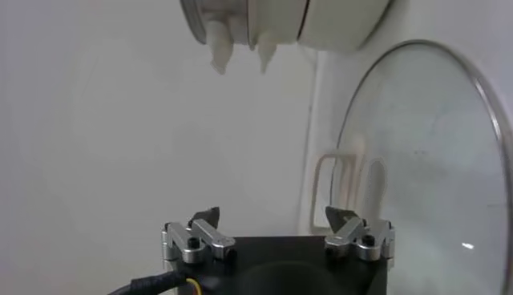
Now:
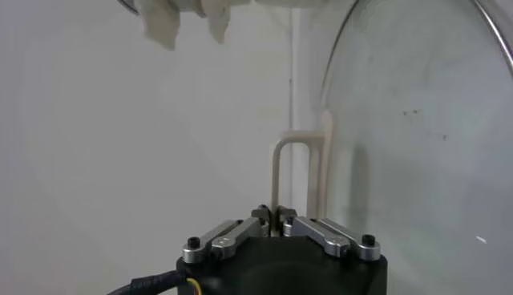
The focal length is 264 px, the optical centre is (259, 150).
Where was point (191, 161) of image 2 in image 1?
[210, 170]
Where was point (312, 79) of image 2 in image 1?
[333, 111]
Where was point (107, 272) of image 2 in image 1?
[115, 265]
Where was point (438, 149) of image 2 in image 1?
[437, 180]
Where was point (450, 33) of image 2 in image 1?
[452, 101]
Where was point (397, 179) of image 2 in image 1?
[404, 201]
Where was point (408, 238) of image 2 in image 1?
[410, 247]
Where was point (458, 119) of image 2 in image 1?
[453, 161]
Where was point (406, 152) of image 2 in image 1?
[414, 181]
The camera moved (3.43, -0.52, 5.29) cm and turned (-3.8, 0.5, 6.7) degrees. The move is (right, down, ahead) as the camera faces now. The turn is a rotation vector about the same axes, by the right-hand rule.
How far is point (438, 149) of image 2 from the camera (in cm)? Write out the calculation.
Same point in image 1: (437, 180)
Lens distortion: small
Without the rotation = (437, 180) rotated by (3.8, -0.5, -6.7) degrees = (434, 142)
Parallax in y = 142 - 149 = -7 px, too small to triangulate
Depth ≈ 13.1 cm
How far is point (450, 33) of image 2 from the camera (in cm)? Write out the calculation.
Same point in image 1: (452, 101)
Lens distortion: small
Without the rotation = (452, 101) rotated by (3.8, -0.5, -6.7) degrees = (444, 61)
Parallax in y = 61 - 33 = 28 px
Pixels from centre = 61 - 150 = -89 px
Depth = (focal length · move down - pixels from centre · move ahead) / parallax = (264 · (-0.52) - (-89) · 5.29) / 28 = (-137.28 - (-470.81)) / 28 = 333.53 / 28 = 11.9 cm
